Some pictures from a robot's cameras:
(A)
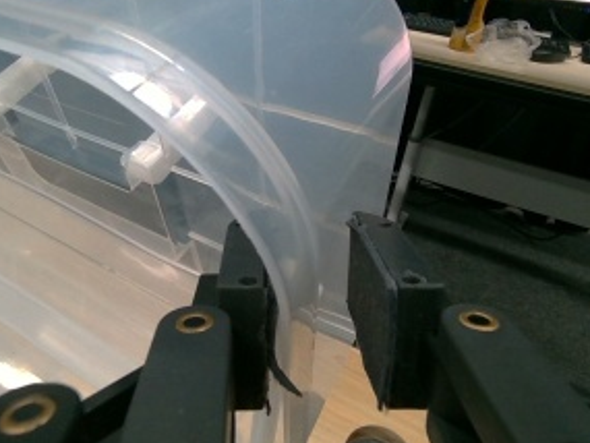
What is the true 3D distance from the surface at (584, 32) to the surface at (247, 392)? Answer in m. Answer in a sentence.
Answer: Between the surface at (584, 32) and the surface at (247, 392), the distance is 1.50 metres.
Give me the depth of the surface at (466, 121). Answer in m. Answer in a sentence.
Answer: From the viewpoint of this photo, the surface at (466, 121) is 1.60 metres away.
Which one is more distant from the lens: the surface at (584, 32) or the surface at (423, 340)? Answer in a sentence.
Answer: Of the surface at (584, 32) and the surface at (423, 340), the camera is farther from the surface at (584, 32).
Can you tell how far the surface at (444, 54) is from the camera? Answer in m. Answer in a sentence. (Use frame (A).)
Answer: The surface at (444, 54) is at a depth of 0.98 metres.
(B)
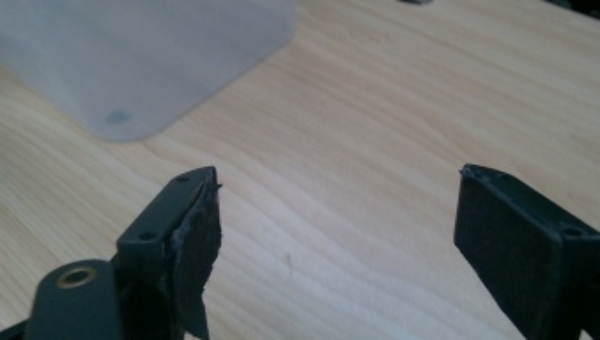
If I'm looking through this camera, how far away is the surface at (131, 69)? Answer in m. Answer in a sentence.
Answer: The surface at (131, 69) sits 0.20 metres from the camera.
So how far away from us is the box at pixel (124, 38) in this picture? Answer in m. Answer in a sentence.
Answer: The box at pixel (124, 38) lies at roughly 0.19 metres from the camera.
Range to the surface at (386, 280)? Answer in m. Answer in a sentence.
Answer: The surface at (386, 280) lies at roughly 0.18 metres from the camera.
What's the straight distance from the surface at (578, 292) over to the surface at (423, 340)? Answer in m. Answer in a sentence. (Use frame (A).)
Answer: The surface at (423, 340) lies at a distance from the surface at (578, 292) of about 1.72 metres.
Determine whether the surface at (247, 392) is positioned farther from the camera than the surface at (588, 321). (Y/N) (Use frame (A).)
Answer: N
